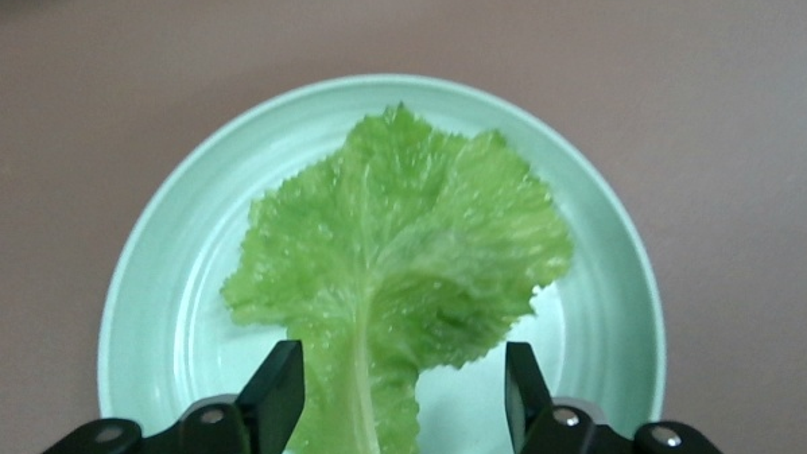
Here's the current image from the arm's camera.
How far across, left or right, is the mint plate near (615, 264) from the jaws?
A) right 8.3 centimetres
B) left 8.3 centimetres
A
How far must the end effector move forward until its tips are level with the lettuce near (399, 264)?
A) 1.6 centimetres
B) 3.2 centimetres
B
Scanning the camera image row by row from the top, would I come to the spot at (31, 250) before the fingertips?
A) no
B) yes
B
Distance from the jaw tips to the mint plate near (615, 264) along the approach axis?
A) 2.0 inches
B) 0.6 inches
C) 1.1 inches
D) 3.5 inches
A
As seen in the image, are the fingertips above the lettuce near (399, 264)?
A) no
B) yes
A
